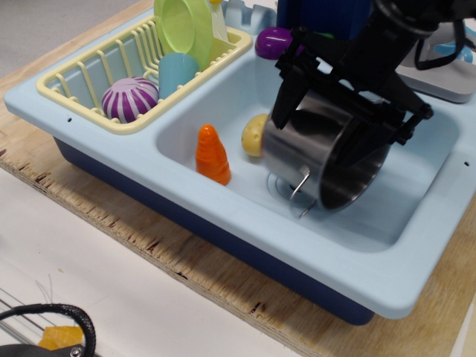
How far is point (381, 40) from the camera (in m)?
0.258
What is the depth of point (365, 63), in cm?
27.0
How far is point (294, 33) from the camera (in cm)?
28.3
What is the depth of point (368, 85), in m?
0.277
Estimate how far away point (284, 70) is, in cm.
30.1
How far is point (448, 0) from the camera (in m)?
0.234
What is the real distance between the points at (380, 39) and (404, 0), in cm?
2.4
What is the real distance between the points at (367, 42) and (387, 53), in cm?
1.3
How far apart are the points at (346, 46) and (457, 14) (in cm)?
7.3
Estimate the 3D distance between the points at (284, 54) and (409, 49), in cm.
7.9
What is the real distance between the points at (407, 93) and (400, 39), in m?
0.044
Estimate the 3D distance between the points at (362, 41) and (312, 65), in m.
0.046
